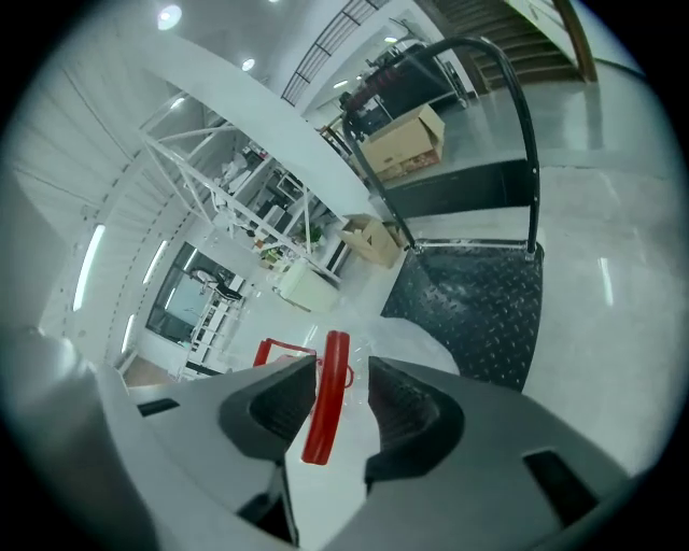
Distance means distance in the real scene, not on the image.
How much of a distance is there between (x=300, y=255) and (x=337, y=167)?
0.70 m

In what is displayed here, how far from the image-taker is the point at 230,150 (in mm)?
1094

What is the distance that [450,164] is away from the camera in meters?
0.73

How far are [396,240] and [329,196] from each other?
0.57 metres

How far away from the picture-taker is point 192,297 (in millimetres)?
4302

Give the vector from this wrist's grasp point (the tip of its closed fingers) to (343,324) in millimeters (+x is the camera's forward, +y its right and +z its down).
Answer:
(1012, 31, 269)

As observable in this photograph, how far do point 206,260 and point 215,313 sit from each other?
1.73 meters

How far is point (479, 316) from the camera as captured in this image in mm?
441

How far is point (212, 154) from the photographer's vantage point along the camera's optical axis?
85.6 centimetres

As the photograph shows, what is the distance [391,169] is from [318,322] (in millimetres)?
1327

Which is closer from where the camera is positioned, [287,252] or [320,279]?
[320,279]

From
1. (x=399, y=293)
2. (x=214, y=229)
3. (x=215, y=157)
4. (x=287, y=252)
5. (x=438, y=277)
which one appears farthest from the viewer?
(x=214, y=229)

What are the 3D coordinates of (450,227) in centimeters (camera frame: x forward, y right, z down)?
(87.1, 68.2, -31.9)

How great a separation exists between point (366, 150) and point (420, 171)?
405 millimetres

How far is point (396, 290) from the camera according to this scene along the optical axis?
74.3 centimetres

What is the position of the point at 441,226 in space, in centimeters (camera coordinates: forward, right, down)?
(91.2, 64.7, -33.5)

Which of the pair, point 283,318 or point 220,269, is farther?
point 220,269

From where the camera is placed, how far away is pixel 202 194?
1.18 meters

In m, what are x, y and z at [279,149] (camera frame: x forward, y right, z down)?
(0.839, -0.391, -0.833)

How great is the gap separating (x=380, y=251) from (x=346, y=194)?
0.51 m

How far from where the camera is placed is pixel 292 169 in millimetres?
971

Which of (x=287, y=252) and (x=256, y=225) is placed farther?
(x=287, y=252)

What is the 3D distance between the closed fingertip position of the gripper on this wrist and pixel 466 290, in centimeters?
62.5

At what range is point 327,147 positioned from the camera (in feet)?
3.10

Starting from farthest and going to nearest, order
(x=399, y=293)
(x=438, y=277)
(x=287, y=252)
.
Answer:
(x=287, y=252), (x=399, y=293), (x=438, y=277)

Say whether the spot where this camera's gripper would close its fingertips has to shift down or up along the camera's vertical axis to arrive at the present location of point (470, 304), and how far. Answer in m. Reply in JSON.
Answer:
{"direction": "down", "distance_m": 0.036}

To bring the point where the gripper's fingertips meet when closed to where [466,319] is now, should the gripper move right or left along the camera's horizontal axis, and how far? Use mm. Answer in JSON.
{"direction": "right", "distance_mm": 443}
